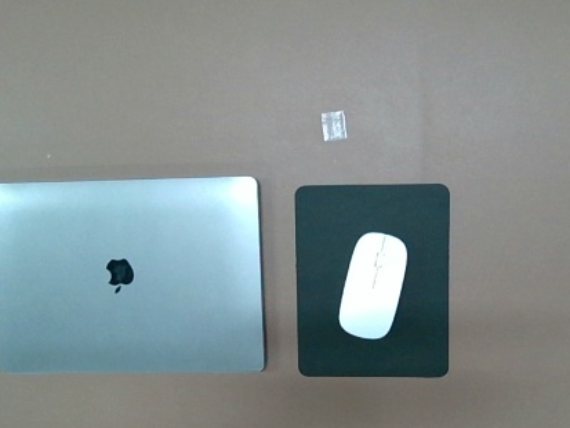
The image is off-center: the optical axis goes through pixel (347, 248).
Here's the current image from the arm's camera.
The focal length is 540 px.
Operator: What is the position of the mouse expressed in the camera frame? Axes: x right, y down, z forward. Answer in cm.
Robot: (2.9, 2.6, 55.7)
Operator: Express the location of the silver laptop relative to the camera as a 3D vector in cm, with the axes being x right, y down, z forward.
Robot: (-24.8, 3.0, 58.2)
